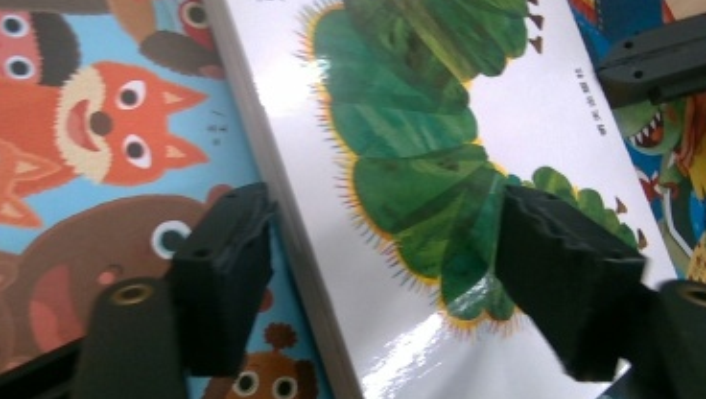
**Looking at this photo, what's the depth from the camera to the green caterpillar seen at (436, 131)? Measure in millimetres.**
The green caterpillar seen at (436, 131) has a depth from the camera of 111 mm.

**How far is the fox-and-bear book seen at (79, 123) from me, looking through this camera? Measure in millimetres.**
The range from the camera to the fox-and-bear book seen at (79, 123) is 93 mm.

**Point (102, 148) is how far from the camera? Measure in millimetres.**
In this image, the depth of point (102, 148) is roughly 94 mm.

